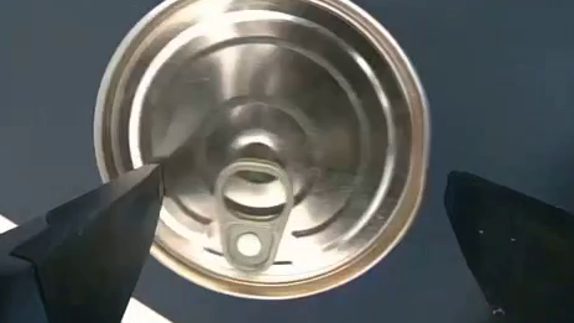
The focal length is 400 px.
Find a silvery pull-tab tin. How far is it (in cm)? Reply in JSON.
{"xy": [262, 130], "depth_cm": 10.3}
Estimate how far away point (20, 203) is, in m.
0.20
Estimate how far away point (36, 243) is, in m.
0.06
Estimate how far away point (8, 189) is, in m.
0.20
